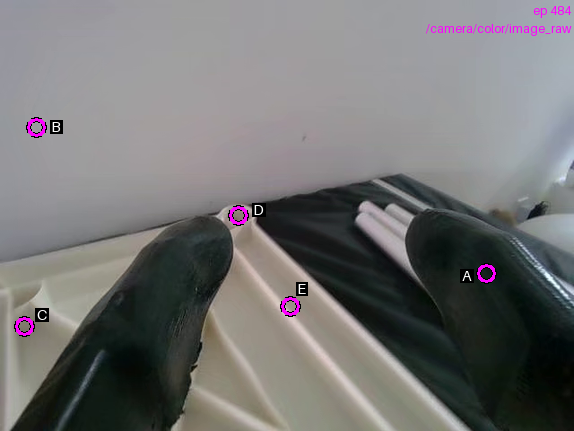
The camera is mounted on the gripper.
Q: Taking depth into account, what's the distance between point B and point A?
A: ~50.5 centimetres
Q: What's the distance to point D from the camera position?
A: ~58.5 centimetres
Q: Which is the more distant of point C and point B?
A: point B
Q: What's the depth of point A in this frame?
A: ~7.0 centimetres
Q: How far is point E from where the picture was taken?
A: ~40.3 centimetres
